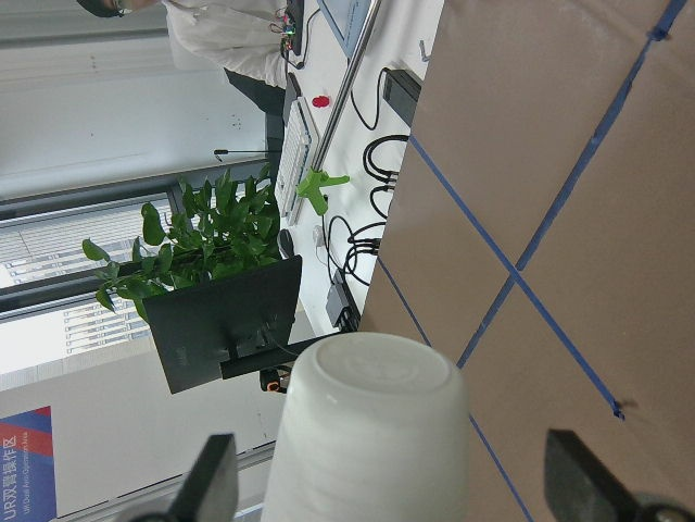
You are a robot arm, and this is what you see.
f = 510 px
What distance separates the point at (292, 260) from the point at (102, 74)? (Unit: meters) Just the number.
=> 2.948
Camera distance of the point at (364, 271)? (Unit: meters) Just the number.
=> 1.029
What depth does the camera see the point at (292, 260) at? (Unit: meters) Just the number.
=> 1.021
Determine whether the point at (102, 74) is located at a distance greater than 8 metres from the camera.
=> no
Tell me which of the point at (333, 298) and the point at (630, 270) sits nearer to the lens.
=> point at (630, 270)
Find the distance between the point at (249, 303) and the camera. (Unit: meters) Just the number.
=> 1.072
